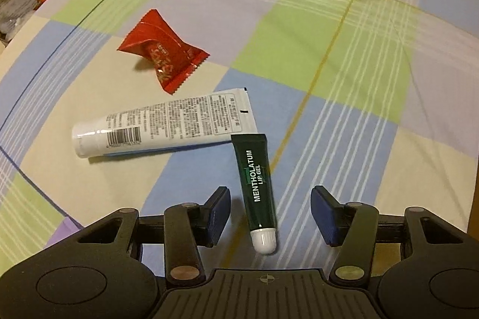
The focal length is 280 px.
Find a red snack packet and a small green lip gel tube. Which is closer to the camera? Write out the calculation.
Red snack packet: at (162, 51), depth ~ 21.0 cm
Small green lip gel tube: at (256, 185), depth ~ 17.4 cm
Compare the depths: 17.4 < 21.0
Answer: small green lip gel tube
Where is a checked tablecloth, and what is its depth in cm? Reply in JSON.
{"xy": [343, 89], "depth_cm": 21.8}
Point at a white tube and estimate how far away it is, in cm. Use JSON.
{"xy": [166, 127], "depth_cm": 18.7}
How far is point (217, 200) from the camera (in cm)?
12.1
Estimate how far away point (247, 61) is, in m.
0.233
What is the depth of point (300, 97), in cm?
21.5
